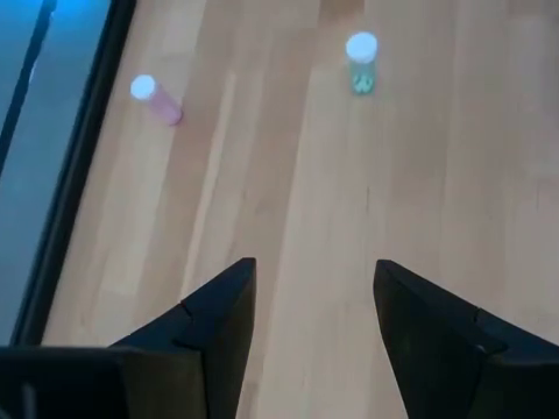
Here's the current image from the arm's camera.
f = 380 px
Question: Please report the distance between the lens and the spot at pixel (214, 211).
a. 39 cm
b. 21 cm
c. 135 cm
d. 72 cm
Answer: a

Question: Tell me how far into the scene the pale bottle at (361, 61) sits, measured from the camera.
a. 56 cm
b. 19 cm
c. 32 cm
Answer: c

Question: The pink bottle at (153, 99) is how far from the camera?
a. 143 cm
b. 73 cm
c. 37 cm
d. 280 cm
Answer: c

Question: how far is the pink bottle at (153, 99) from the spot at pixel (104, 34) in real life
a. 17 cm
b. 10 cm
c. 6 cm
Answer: a

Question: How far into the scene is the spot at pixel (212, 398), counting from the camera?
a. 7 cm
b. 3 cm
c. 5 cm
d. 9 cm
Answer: a

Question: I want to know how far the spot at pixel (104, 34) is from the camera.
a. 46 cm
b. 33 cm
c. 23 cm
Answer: a

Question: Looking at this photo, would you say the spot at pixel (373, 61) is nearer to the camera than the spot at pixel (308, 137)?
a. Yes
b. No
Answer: a

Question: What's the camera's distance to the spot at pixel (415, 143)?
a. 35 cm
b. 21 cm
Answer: a

